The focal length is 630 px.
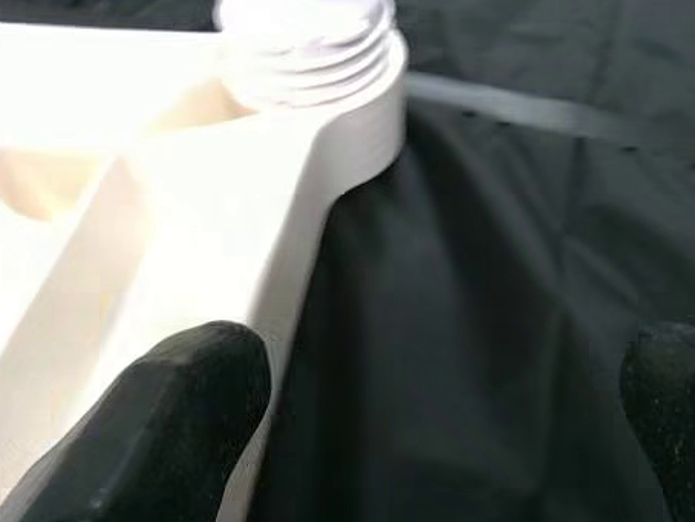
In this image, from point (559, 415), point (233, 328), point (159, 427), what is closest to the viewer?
point (159, 427)

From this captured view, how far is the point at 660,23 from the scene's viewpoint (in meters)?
0.269

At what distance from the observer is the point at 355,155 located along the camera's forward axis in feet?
0.684

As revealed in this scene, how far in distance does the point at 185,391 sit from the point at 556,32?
9.88 inches

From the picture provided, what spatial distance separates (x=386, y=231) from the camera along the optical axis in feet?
0.696

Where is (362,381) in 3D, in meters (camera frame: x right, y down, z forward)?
(0.004, 0.035, 0.180)

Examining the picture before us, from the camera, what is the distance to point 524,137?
0.233m

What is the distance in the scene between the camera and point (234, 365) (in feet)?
0.303

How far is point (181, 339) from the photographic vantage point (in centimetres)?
10.0

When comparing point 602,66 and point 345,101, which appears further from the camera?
point 602,66

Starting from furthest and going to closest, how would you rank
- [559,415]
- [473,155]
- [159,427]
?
[473,155] → [559,415] → [159,427]

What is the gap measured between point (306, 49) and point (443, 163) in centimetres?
6.9

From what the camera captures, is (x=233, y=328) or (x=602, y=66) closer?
(x=233, y=328)

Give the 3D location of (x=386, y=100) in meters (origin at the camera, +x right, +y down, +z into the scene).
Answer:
(0.013, -0.051, 0.199)

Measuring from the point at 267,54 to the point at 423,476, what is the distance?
0.416 ft

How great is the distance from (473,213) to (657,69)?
11.2 cm

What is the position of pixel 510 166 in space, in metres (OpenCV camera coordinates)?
(0.059, -0.034, 0.224)

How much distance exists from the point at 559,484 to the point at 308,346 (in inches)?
3.19

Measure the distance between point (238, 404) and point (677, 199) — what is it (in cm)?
18.0

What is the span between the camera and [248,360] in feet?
0.326

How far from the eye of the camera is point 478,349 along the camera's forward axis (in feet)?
0.597

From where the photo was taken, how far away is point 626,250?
0.652ft

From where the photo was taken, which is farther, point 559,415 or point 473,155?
point 473,155
